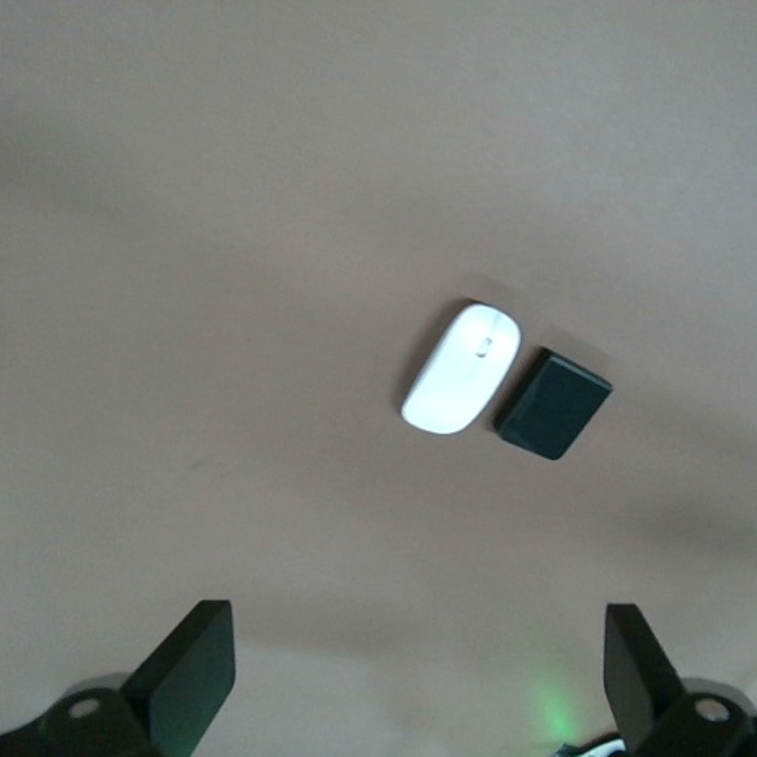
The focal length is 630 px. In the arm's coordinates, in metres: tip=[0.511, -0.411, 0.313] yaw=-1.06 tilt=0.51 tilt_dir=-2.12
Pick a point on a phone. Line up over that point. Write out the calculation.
Phone: pixel (553, 405)
Spot straight below the gripper: (319, 267)
Error right in the image ≈ 0.170 m
Error up in the image ≈ -0.128 m
Image right, in the arm's axes = (cos(yaw), sin(yaw)) = (cos(-1.06), sin(-1.06)) = (0.489, -0.872)
Image up, in the arm's axes = (-sin(yaw), cos(yaw)) = (0.872, 0.489)
Move = error right · image right + error up · image up = 0.170 · (0.489, -0.872) + (-0.128) · (0.872, 0.489) = (-0.028, -0.211) m
New position = tip + move = (0.511, -0.411) + (-0.028, -0.211) = (0.483, -0.622) m
Distance to move = √((-0.028)² + (-0.211)²) = 0.213 m
Lined up before the move (within 0.02 m)? 0.213 ≥ 0.02, so no
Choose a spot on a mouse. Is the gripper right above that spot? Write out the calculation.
Mouse: pixel (460, 371)
Spot straight below the gripper: (319, 267)
Error right in the image ≈ 0.091 m
Error up in the image ≈ -0.083 m
Image right, in the arm's axes = (cos(yaw), sin(yaw)) = (cos(-1.06), sin(-1.06)) = (0.489, -0.872)
Image up, in the arm's axes = (-sin(yaw), cos(yaw)) = (0.872, 0.489)
Move = error right · image right + error up · image up = 0.091 · (0.489, -0.872) + (-0.083) · (0.872, 0.489) = (-0.028, -0.120) m
New position = tip + move = (0.511, -0.411) + (-0.028, -0.120) = (0.483, -0.531) m
Distance to move = √((-0.028)² + (-0.120)²) = 0.123 m
Lined up (within 0.02 m)? 0.123 ≥ 0.02, so no
